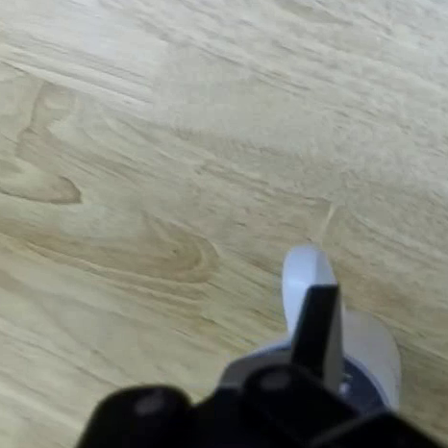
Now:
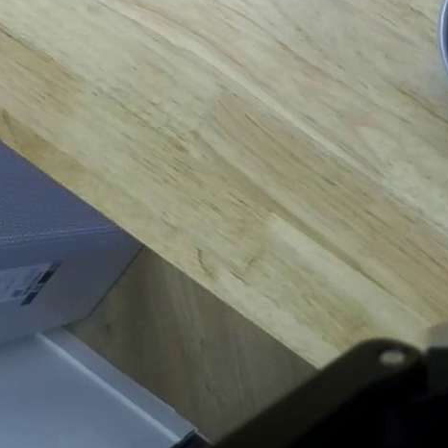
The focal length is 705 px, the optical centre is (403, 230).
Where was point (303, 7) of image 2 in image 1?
[94, 330]
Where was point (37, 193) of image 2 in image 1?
out of view
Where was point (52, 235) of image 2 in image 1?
out of view
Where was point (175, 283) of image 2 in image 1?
out of view
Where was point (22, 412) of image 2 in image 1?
out of view
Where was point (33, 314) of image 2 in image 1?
out of view
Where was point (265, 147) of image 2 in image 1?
out of view
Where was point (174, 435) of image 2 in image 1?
out of view
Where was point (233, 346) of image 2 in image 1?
out of view
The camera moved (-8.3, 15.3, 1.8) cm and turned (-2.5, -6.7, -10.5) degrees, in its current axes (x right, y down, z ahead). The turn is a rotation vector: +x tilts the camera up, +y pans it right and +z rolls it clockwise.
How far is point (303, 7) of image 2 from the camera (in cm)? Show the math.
Same point in image 1: (94, 330)
Lens distortion: small
Without the rotation = (94, 330) rotated by (2.5, 6.7, 10.5) degrees = (179, 247)
Shift in y = 247 − 7 = 240 px
Pixels from centre = 247 − 230 = 17 px
Depth = (focal length × move down − pixels from centre × move ahead) / shift = (705 × 15.3 − 17 × 1.8) / 240 = (10786.5 − 30.6) / 240 = 10755.9 / 240 = 44.8 cm
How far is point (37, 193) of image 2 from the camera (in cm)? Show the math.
Same point in image 1: out of view, so can't triangulate
Estimated depth ≈ 105.8 cm
